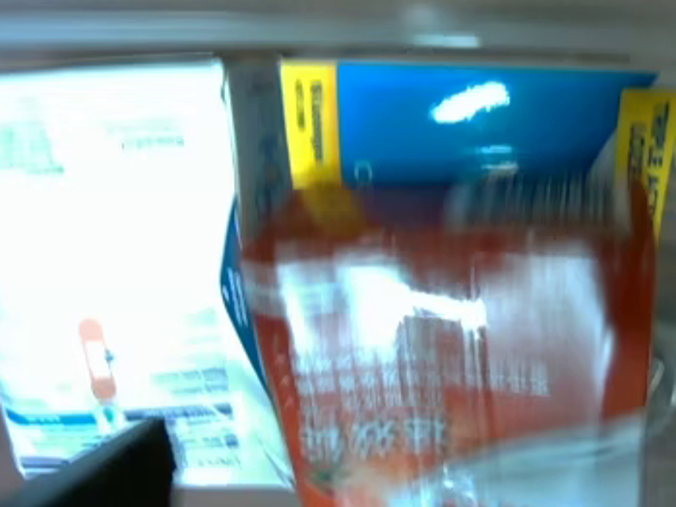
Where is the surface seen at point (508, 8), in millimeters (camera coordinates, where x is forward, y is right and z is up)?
(149, 42, 61)

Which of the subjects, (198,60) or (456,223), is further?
(198,60)

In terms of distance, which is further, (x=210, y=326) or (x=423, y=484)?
(x=210, y=326)

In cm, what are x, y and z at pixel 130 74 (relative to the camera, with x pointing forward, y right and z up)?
(14.0, -4.3, 3.8)

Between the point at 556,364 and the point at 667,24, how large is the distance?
0.09 meters

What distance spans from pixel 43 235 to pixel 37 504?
0.10 m

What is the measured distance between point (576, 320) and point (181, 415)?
10.6 cm

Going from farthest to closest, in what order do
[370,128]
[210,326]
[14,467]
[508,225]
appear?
[14,467] > [210,326] > [370,128] > [508,225]

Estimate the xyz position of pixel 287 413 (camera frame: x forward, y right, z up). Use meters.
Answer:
(0.127, -0.009, -0.031)

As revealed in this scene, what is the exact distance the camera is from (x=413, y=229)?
113mm

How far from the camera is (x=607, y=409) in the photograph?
0.362 ft

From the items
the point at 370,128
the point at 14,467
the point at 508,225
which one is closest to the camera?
the point at 508,225

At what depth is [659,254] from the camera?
15.7 centimetres

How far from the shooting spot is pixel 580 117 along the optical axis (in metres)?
0.12

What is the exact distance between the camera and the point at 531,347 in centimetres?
10.9

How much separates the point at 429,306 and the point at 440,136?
0.04 m

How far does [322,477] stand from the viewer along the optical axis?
13.0cm

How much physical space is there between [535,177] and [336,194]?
0.04m

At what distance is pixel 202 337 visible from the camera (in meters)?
0.16

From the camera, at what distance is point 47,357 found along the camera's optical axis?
0.17 metres

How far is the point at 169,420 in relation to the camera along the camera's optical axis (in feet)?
0.56

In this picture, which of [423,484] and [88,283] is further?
[88,283]

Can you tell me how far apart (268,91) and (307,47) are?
0.04 m
